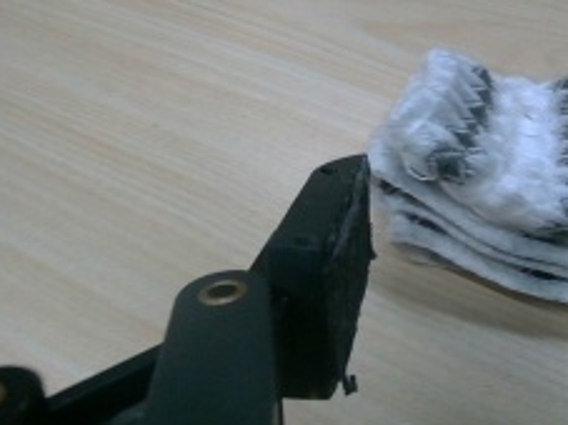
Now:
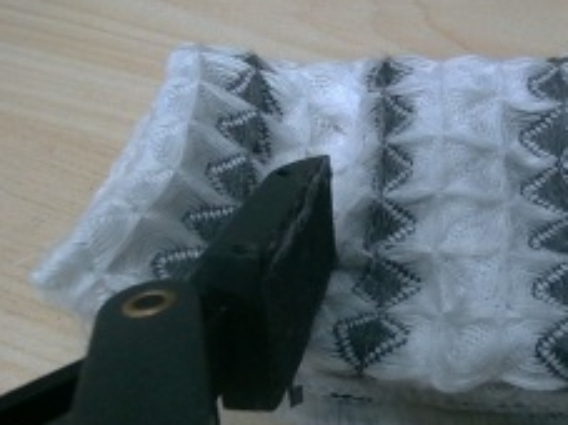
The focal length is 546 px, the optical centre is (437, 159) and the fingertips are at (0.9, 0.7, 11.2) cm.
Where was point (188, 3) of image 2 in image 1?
[406, 45]
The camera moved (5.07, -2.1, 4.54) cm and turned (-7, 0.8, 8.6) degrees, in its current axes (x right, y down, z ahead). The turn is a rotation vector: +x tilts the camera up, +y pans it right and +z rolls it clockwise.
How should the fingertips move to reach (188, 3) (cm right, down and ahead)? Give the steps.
In image 1: (406, 45)
Lens distortion: small
With the camera's turn undone = (406, 45) rotated by (7, -0.8, -8.6) degrees = (375, -20)
Disparity in x = 375 - 188 = 187 px
Pixels from centre = 375 - 437 = -62 px
Depth = (focal length * move right - pixels from centre * move ahead) / disparity = (546 * 5.07 - (-62) * 4.54) / 187 = (2768.22 - (-281.48)) / 187 = 3049.7 / 187 = 16.3 cm
Right of the camera = (x - centre x) * depth / focal length = (188 - 437) * 16.3 / 546 = -7.4 cm
Down from the camera = (y - centre y) * depth / focal length = (3 - 159) * 16.3 / 546 = -4.7 cm
Offset = (right, down, depth) - fingertips = (-7.4, -4.7, 16.3) - (0.9, 0.7, 11.2) = (-8.3, -5.4, 5.1) cm
Is that point where the fingertips would close? no
